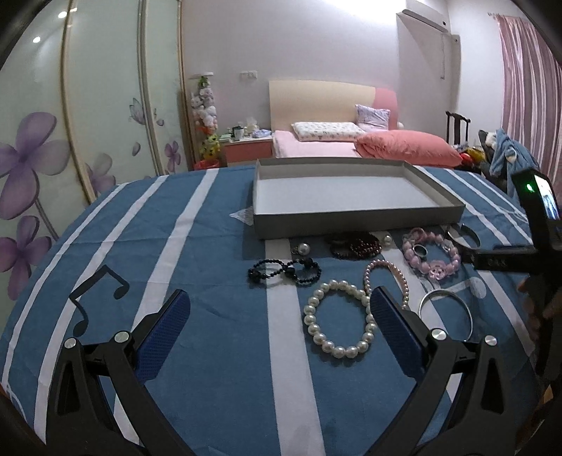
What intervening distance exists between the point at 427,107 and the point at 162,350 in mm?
3222

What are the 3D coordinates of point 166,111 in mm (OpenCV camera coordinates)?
(-943, -969, 1432)

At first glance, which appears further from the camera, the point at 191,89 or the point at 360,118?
the point at 360,118

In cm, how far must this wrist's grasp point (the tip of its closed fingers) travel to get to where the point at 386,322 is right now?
6.8

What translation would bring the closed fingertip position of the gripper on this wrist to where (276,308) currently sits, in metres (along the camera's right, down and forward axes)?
(-0.003, 0.034, 0.046)

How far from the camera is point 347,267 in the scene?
8.35 inches

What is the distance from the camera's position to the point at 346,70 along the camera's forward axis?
179.6 cm

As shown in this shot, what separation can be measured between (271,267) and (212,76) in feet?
7.48

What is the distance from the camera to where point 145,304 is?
0.17m

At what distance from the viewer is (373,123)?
6.404 ft

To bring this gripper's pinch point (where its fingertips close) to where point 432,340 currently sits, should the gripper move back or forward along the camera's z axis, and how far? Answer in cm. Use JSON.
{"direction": "back", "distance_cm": 7.5}

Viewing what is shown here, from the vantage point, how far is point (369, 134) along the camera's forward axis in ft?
4.44

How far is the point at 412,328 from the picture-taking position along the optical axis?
6.6 centimetres

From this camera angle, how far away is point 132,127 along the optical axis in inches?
39.43

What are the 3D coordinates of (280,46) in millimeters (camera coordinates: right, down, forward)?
(2, -1837, 1617)

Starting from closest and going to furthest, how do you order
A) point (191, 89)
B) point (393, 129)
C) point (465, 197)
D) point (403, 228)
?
point (403, 228) < point (465, 197) < point (191, 89) < point (393, 129)

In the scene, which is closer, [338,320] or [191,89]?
[338,320]

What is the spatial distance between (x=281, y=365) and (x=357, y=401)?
0.06m

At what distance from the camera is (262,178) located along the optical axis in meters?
0.40

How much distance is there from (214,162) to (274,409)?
209.0 cm

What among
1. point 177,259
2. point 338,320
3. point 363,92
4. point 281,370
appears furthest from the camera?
point 363,92

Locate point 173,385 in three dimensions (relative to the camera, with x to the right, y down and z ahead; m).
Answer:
(-0.079, 0.116, 0.113)

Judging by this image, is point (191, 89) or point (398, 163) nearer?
point (398, 163)

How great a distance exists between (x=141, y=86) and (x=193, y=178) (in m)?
1.27

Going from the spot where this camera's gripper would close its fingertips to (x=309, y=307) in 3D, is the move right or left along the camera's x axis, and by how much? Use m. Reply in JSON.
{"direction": "right", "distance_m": 0.024}

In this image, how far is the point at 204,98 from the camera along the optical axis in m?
1.69

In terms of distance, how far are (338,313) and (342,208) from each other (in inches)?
6.91
